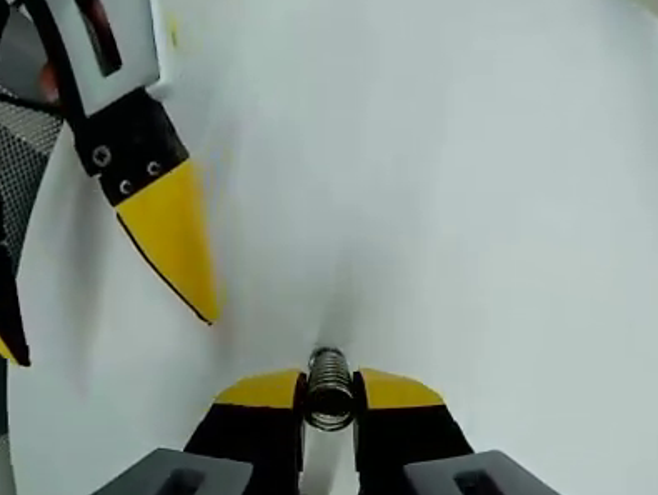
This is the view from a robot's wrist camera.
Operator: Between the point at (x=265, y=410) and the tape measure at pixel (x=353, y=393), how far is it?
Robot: I can't tell, because I don't see any tape measure.
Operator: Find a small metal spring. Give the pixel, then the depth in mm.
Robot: (x=332, y=375), 115 mm
